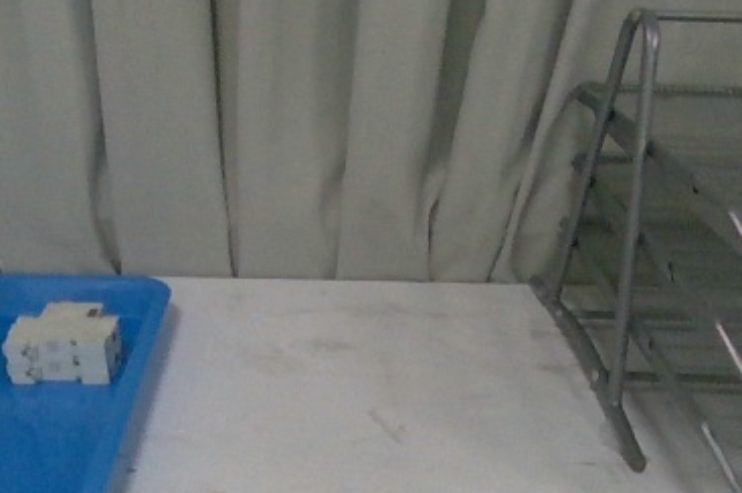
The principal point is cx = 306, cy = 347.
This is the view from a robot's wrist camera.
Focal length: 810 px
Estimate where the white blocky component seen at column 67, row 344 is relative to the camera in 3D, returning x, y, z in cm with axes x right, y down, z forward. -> -17.2, -0.2, 58.2
